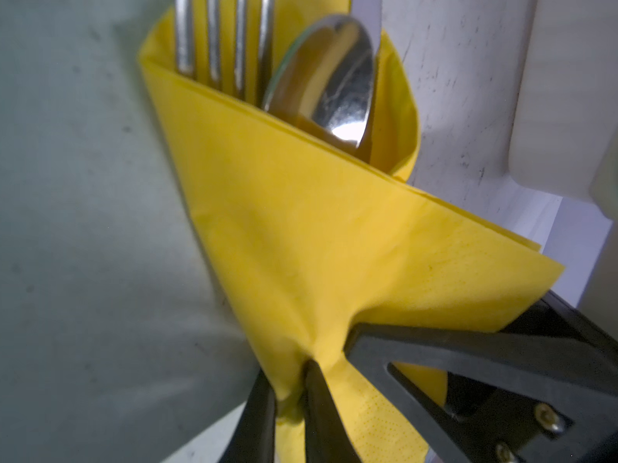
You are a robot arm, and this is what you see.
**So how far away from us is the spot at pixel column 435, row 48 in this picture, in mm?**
Approximately 103 millimetres.

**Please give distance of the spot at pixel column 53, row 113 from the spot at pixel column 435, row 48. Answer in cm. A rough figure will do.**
Approximately 12 centimetres.

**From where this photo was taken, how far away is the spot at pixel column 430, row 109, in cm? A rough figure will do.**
Approximately 11 centimetres.

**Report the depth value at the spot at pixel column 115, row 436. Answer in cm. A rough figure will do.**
Approximately 6 centimetres.

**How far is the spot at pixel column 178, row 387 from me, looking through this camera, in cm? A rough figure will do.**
Approximately 7 centimetres.

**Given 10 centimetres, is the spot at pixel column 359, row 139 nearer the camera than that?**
Yes.

